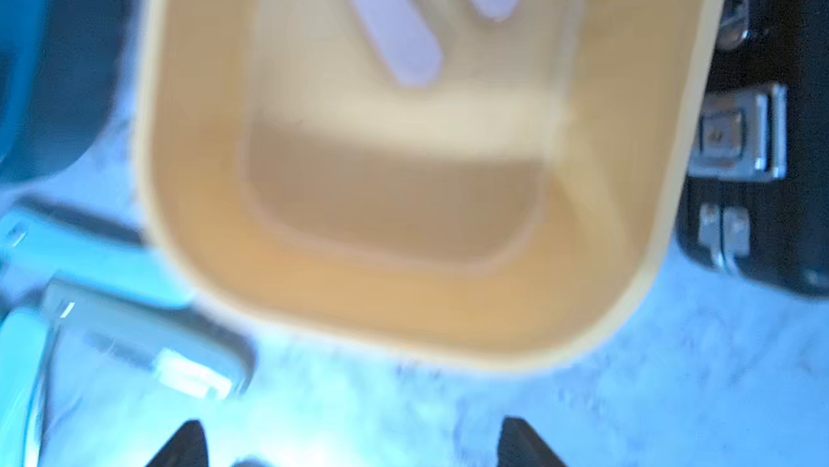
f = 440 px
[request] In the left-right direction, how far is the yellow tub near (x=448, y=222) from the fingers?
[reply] Right by 4.0 cm
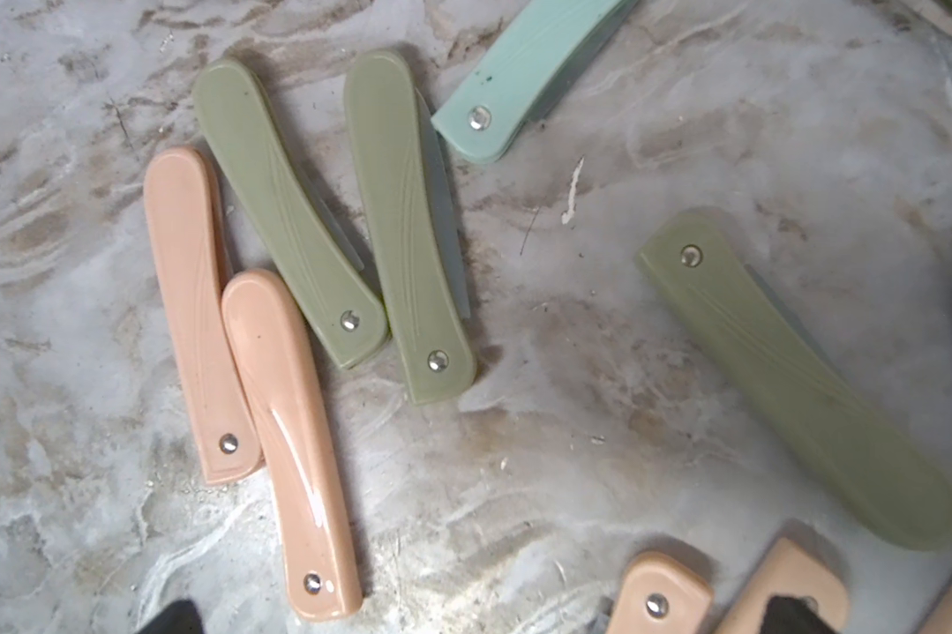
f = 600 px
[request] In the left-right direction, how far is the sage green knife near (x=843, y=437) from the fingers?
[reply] Right by 8.9 cm
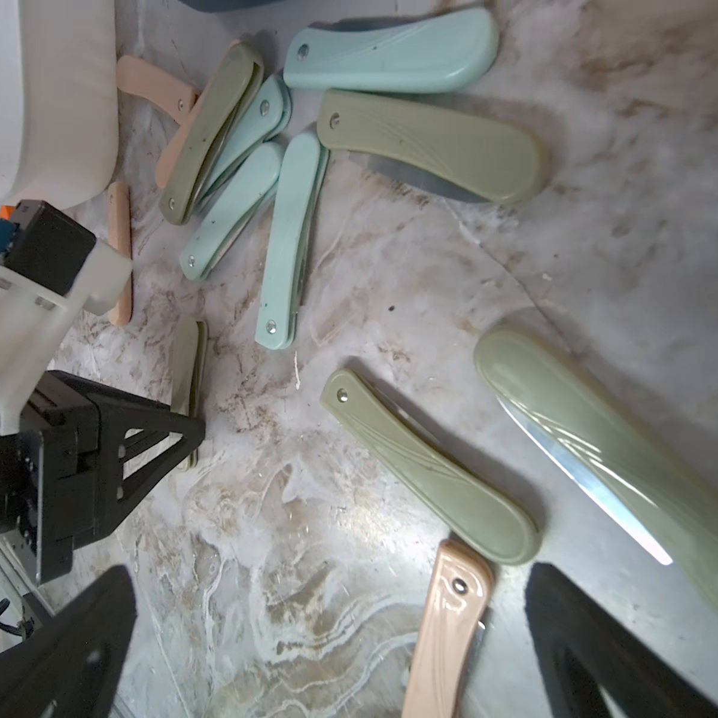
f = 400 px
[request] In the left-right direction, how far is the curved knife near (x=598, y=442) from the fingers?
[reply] Right by 7.7 cm
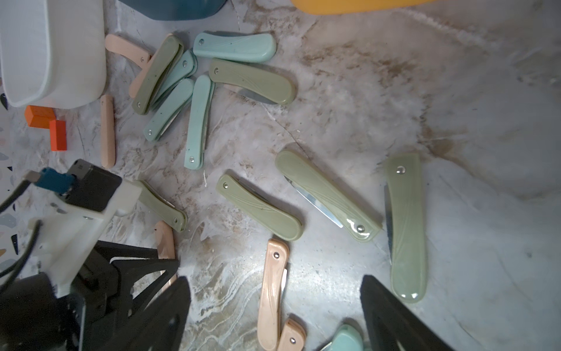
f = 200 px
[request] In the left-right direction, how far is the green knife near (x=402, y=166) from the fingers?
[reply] Right by 8.7 cm
